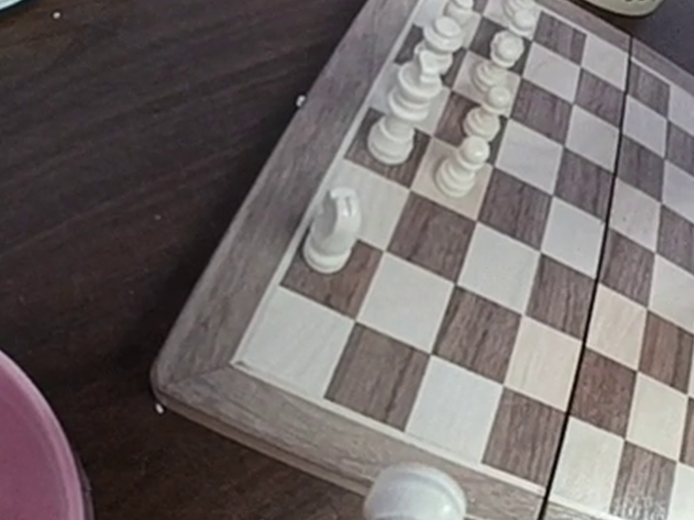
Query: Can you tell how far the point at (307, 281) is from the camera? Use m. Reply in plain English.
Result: In this image, the depth of the point at (307, 281) is roughly 0.224 meters.
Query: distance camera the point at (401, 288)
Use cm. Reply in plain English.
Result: Relative to the camera, the point at (401, 288) sits at a depth of 23.1 centimeters.
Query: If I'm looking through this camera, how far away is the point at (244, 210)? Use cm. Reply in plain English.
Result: Along the camera's viewing axis, the point at (244, 210) is 23.0 centimeters out.
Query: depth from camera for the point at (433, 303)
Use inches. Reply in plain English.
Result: The point at (433, 303) is at a depth of 9.1 inches.
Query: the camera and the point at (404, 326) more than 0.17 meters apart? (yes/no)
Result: Yes
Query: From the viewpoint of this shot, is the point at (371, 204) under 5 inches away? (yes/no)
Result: No
